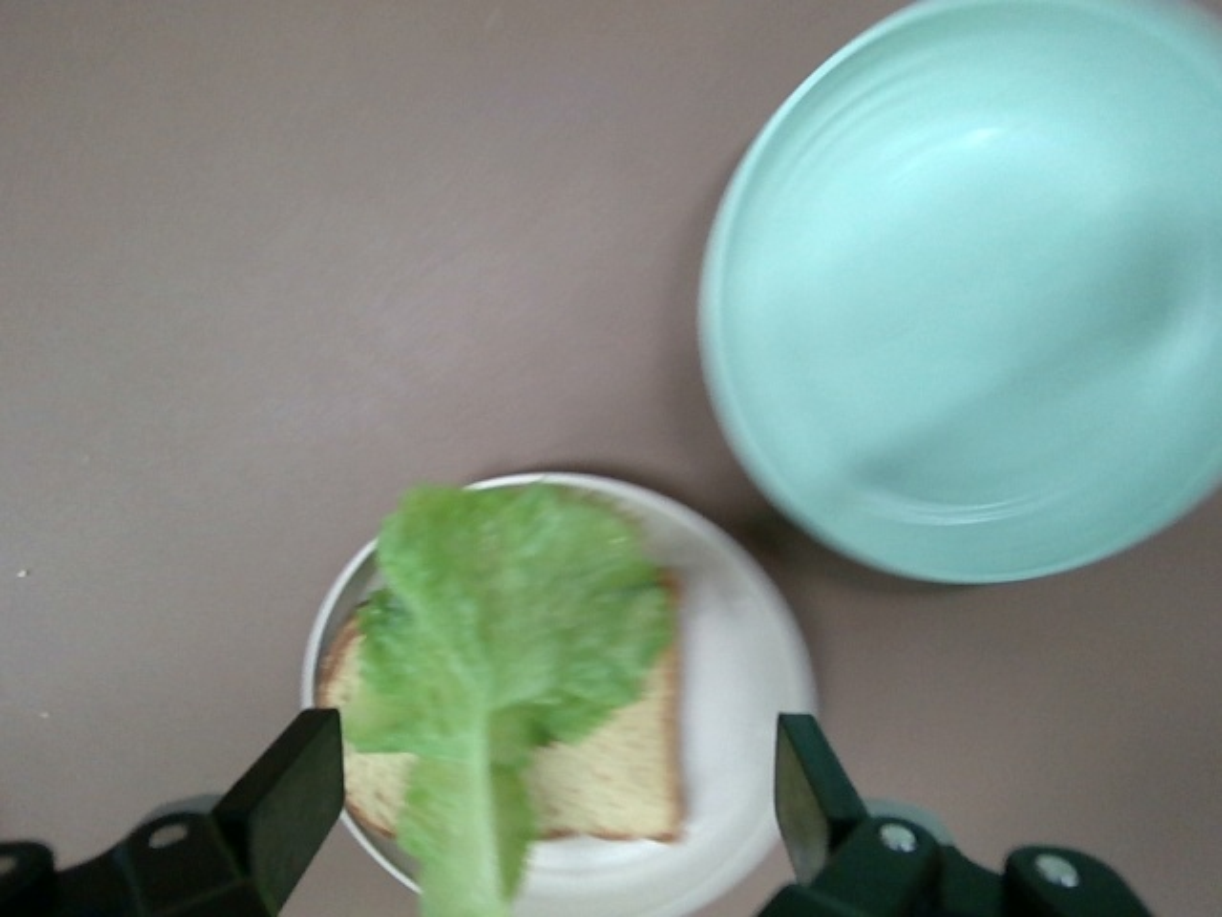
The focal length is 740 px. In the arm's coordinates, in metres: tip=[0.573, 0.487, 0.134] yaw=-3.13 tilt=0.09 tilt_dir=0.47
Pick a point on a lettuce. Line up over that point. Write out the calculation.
Lettuce: at (520, 621)
Going straight down, the gripper lands at: (608, 575)
Error right in the image ≈ -0.030 m
Error up in the image ≈ -0.013 m
Image right, in the arm's axes = (cos(yaw), sin(yaw)) = (cos(-3.13), sin(-3.13)) = (-1.000, -0.012)
Image up, in the arm's axes = (-sin(yaw), cos(yaw)) = (0.012, -1.000)
Move = error right · image right + error up · image up = -0.030 · (-1.000, -0.012) + (-0.013) · (0.012, -1.000) = (0.030, 0.013) m
New position = tip + move = (0.573, 0.487) + (0.030, 0.013) = (0.603, 0.500) m
Length of the move = √(0.030² + 0.013²) = 0.033 m
Lined up before the move (within 0.02 m)? 0.033 ≥ 0.02, so no
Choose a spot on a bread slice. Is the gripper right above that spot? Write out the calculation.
Bread slice: at (613, 784)
Going straight down, the gripper lands at: (608, 575)
Error right in the image ≈ 0.000 m
Error up in the image ≈ -0.091 m
Image right, in the arm's axes = (cos(yaw), sin(yaw)) = (cos(-3.13), sin(-3.13)) = (-1.000, -0.012)
Image up, in the arm's axes = (-sin(yaw), cos(yaw)) = (0.012, -1.000)
Move = error right · image right + error up · image up = 0.000 · (-1.000, -0.012) + (-0.091) · (0.012, -1.000) = (-0.001, 0.091) m
New position = tip + move = (0.573, 0.487) + (-0.001, 0.091) = (0.572, 0.578) m
Length of the move = √((-0.001)² + 0.091²) = 0.091 m
Lined up (within 0.02 m)? 0.091 ≥ 0.02, so no
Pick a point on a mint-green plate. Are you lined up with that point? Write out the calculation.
Mint-green plate: at (961, 310)
Going straight down, the gripper lands at: (608, 575)
Error right in the image ≈ 0.130 m
Error up in the image ≈ 0.095 m
Image right, in the arm's axes = (cos(yaw), sin(yaw)) = (cos(-3.13), sin(-3.13)) = (-1.000, -0.012)
Image up, in the arm's axes = (-sin(yaw), cos(yaw)) = (0.012, -1.000)
Move = error right · image right + error up · image up = 0.130 · (-1.000, -0.012) + 0.095 · (0.012, -1.000) = (-0.129, -0.097) m
New position = tip + move = (0.573, 0.487) + (-0.129, -0.097) = (0.444, 0.390) m
Length of the move = √((-0.129)² + (-0.097)²) = 0.161 m
Lined up (within 0.02 m)? 0.161 ≥ 0.02, so no
